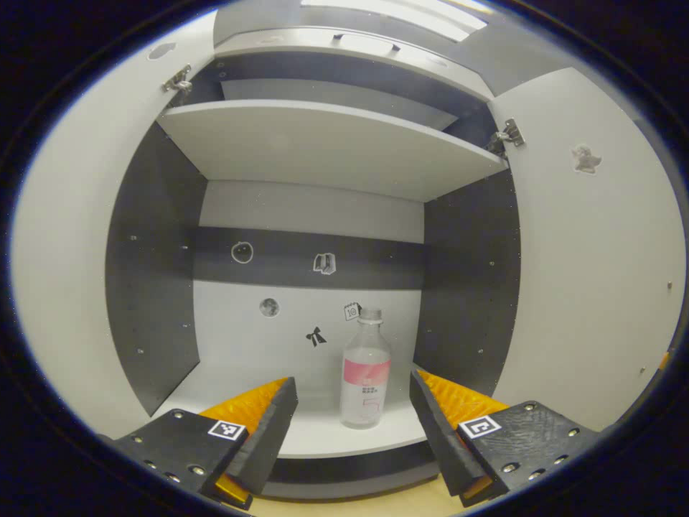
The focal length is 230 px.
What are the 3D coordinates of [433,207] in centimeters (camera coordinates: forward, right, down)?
(48.3, 20.3, -13.3)

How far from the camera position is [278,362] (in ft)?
1.358

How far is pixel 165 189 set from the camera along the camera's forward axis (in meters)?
0.246

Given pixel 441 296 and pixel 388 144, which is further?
pixel 441 296

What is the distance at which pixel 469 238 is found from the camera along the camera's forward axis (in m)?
0.365

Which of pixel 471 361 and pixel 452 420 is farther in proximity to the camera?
pixel 471 361

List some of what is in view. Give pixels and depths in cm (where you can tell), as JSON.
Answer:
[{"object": "back wall", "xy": [288, 315], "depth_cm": 42.5}, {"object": "clear bottle", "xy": [363, 374]}]

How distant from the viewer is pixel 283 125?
0.240 m

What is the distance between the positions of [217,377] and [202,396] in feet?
0.268

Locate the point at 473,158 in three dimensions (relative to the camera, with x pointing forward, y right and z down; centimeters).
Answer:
(27.8, 19.5, -17.4)

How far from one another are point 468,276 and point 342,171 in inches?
12.08

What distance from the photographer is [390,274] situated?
483 mm

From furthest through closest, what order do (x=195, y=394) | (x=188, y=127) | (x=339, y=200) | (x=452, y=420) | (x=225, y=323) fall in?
1. (x=339, y=200)
2. (x=225, y=323)
3. (x=195, y=394)
4. (x=188, y=127)
5. (x=452, y=420)

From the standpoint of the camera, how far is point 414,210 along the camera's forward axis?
51.3cm

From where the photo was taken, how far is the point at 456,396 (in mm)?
99

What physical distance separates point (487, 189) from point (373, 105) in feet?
0.933

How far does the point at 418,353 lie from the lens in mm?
476

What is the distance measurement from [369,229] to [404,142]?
239 millimetres
